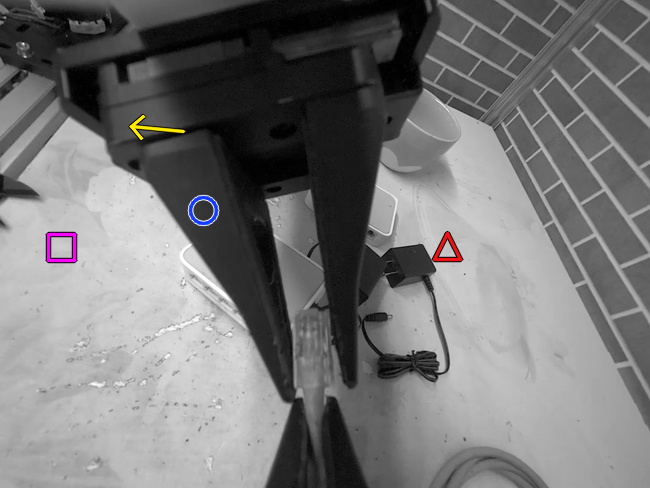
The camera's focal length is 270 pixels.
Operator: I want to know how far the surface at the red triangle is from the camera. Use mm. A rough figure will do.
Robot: 387 mm
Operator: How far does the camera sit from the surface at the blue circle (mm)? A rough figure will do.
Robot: 66 mm
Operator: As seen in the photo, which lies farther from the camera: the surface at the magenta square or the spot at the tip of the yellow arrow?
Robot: the surface at the magenta square
